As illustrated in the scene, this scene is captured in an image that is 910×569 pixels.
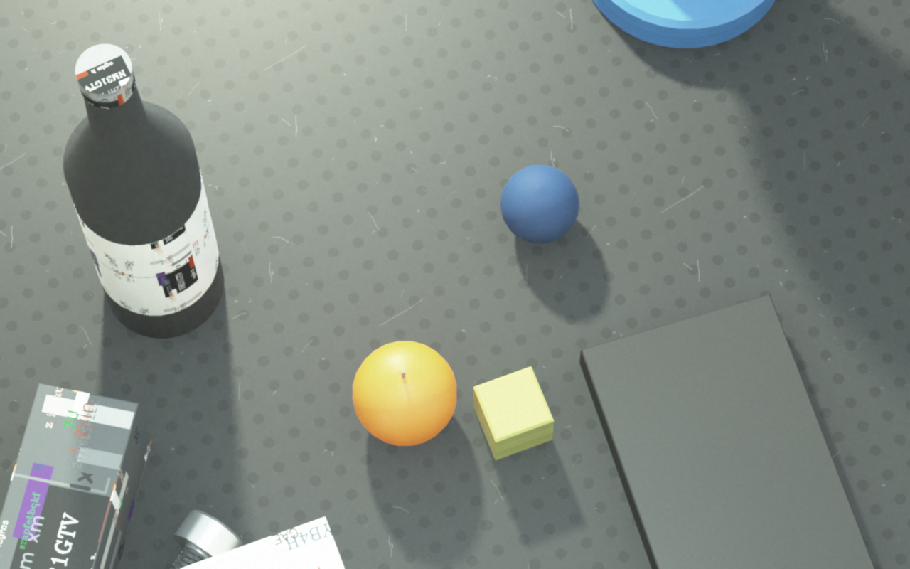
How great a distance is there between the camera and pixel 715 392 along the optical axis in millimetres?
1642

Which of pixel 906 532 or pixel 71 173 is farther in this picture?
pixel 906 532

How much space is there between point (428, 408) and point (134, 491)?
18.8 centimetres

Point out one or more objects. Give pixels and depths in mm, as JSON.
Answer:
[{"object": "bottle", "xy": [141, 203], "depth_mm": 1505}]

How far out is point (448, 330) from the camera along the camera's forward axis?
5.531ft

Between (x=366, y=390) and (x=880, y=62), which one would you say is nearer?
(x=366, y=390)

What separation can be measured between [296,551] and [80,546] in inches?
6.25

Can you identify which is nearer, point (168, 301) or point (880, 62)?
point (168, 301)

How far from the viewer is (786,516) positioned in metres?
1.61

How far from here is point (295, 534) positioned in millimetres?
1472

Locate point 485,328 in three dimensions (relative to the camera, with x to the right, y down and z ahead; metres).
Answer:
(0.019, 0.028, 1.686)

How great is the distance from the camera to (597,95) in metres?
1.75

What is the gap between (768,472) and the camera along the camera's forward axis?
1622 millimetres

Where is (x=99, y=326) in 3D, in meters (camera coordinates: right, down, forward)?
(-0.225, 0.026, 1.689)

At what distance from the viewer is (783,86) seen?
1749 millimetres

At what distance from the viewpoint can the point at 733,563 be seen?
160.1 centimetres

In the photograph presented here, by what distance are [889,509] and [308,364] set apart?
371mm

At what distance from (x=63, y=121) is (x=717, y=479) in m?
0.49
